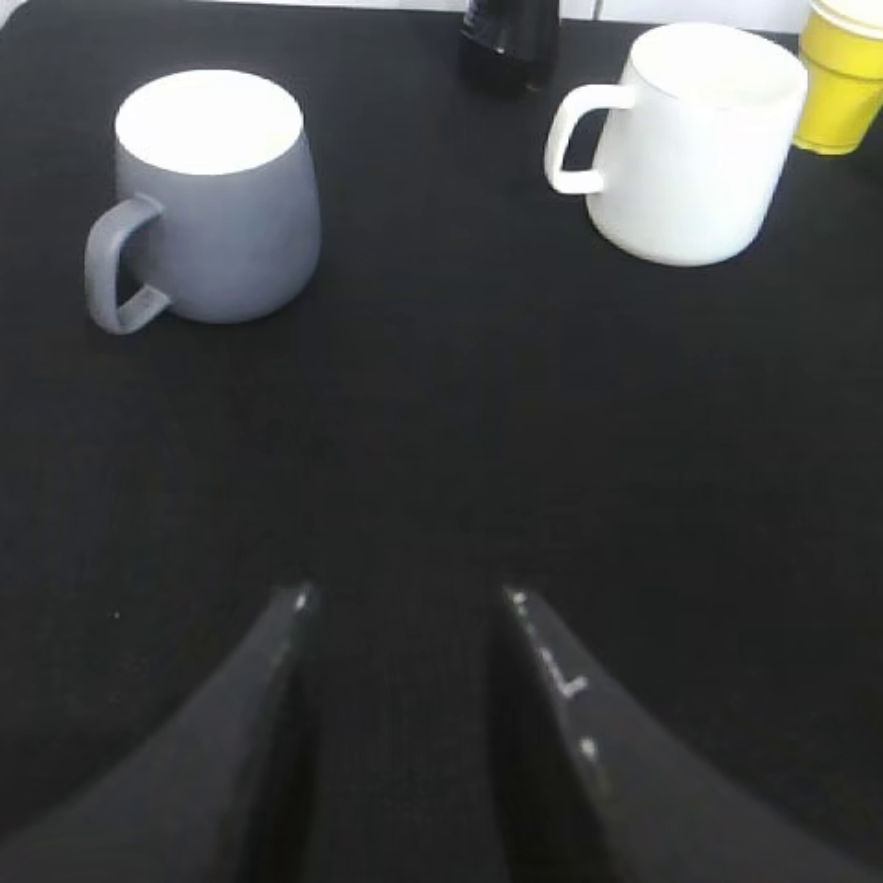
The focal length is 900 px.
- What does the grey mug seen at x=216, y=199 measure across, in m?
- approximately 0.088 meters
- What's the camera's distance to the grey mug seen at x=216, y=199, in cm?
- approximately 36.3 centimeters
